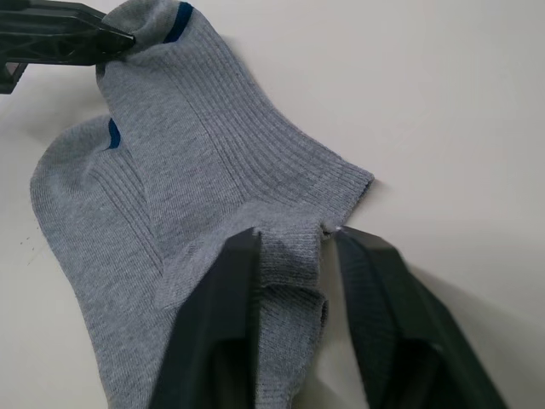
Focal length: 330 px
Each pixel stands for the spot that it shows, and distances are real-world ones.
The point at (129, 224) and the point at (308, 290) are 3.6 inches apart.
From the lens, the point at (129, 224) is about 6.1 inches away.
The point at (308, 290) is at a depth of 4.2 inches.
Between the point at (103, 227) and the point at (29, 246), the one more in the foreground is the point at (103, 227).
